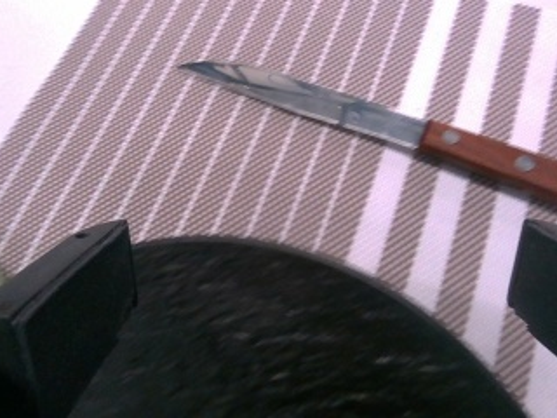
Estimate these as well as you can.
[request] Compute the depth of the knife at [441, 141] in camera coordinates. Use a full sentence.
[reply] From the viewpoint of this photo, the knife at [441, 141] is 0.135 m away.
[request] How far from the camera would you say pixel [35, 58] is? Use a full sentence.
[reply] Along the camera's viewing axis, pixel [35, 58] is 0.174 m out.
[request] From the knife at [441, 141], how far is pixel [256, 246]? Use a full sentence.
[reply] The direct distance between the knife at [441, 141] and pixel [256, 246] works out to 0.077 m.
